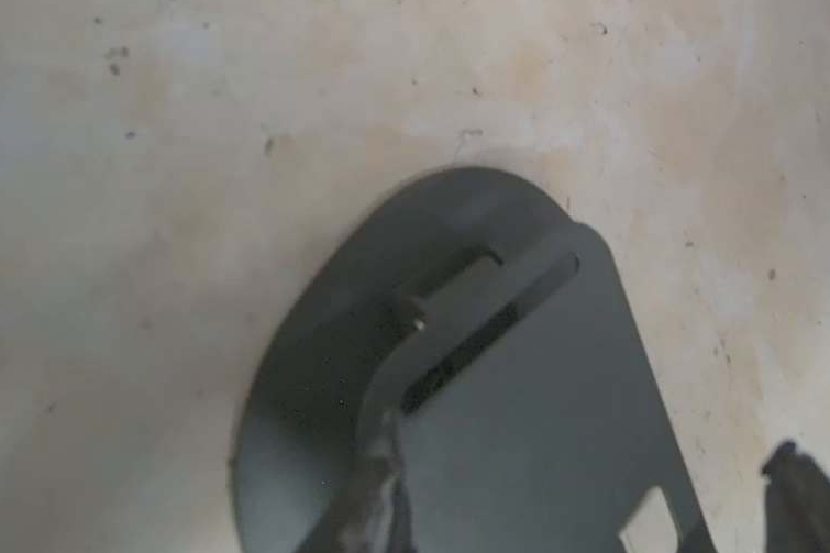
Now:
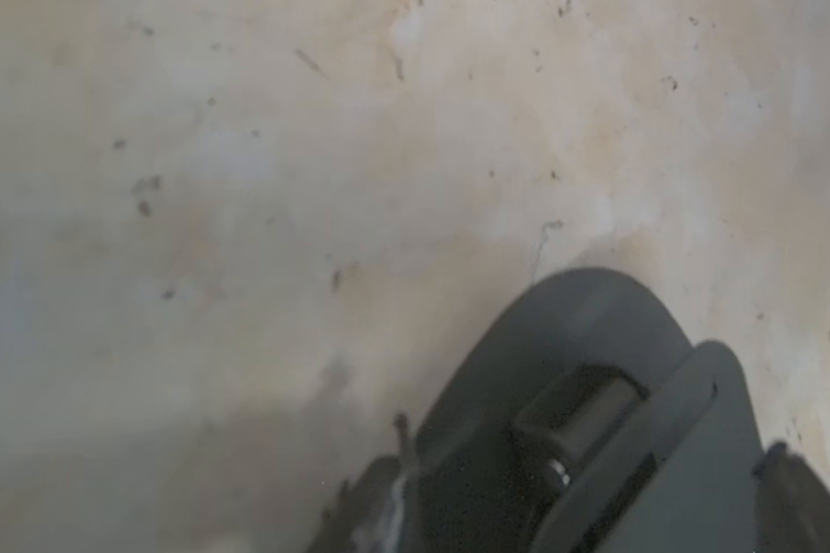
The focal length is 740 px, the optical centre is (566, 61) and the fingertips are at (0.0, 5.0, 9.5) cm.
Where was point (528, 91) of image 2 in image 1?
[453, 19]
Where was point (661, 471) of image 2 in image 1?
[521, 324]
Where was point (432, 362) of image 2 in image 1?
[345, 221]
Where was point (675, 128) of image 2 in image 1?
[603, 67]
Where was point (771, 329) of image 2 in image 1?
[701, 257]
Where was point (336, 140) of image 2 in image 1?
[275, 37]
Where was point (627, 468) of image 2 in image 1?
[483, 315]
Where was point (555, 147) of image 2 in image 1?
[478, 69]
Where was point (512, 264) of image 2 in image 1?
[430, 157]
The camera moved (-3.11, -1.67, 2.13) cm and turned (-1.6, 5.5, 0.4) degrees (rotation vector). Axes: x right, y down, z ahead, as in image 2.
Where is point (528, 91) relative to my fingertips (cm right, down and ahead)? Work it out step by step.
Match in image 1: (453, 19)
Lens distortion: small
With the camera's turn undone = (453, 19) rotated by (1.6, -5.5, -0.4) degrees = (378, -2)
Shift in x = 378 - 528 = -150 px
Pixels from centre = 378 - 566 = -188 px
Depth = (focal length · move right - pixels from centre · move ahead) / shift = (740 · (-3.11) - (-188) · 2.13) / (-150) = (-2301.4 - (-400.44)) / (-150) = -1900.96 / (-150) = 12.7 cm
Right of the camera = (x - centre x) · depth / focal length = (528 - 566) · 12.7 / 740 = -0.7 cm
Down from the camera = (y - centre y) · depth / focal length = (91 - 61) · 12.7 / 740 = 0.5 cm
From the fingertips = (right, down, depth) - fingertips = (-0.7, 0.5, 12.7) - (0.0, 5.0, 9.5) = (-0.7, -4.5, 3.2) cm
Between the fingers? no
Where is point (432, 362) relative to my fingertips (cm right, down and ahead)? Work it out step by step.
Match in image 1: (345, 221)
Lens distortion: small
With the camera's turn undone = (345, 221) rotated by (1.6, -5.5, -0.4) degrees = (268, 206)
Shift in x = 268 - 432 = -164 px
Pixels from centre = 268 - 566 = -298 px
Depth = (focal length · move right - pixels from centre · move ahead) / shift = (740 · (-3.11) - (-298) · 2.13) / (-164) = (-2301.4 - (-634.74)) / (-164) = -1666.66 / (-164) = 10.2 cm
Right of the camera ≈ -1.8 cm
Down from the camera ≈ 3.8 cm
From the fingertips = (right, down, depth) - fingertips = (-1.8, 3.8, 10.2) - (0.0, 5.0, 9.5) = (-1.8, -1.2, 0.7) cm
Between the fingers? maybe
